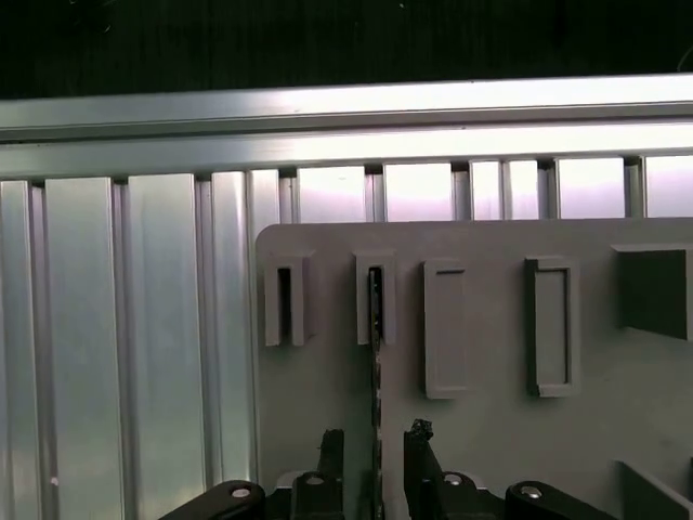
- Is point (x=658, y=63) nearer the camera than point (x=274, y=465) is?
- no
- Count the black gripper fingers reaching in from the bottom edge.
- Two.
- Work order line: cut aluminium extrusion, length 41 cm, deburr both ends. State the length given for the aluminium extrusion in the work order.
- The work order gives a length of 41 cm.
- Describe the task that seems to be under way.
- The gripper seems to be putting a thin, dark strip into a narrow slot, or taking it out.
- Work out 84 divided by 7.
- 12.
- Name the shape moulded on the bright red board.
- The board is grey, not red.
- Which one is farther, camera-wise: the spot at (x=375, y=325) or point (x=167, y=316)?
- point (x=167, y=316)
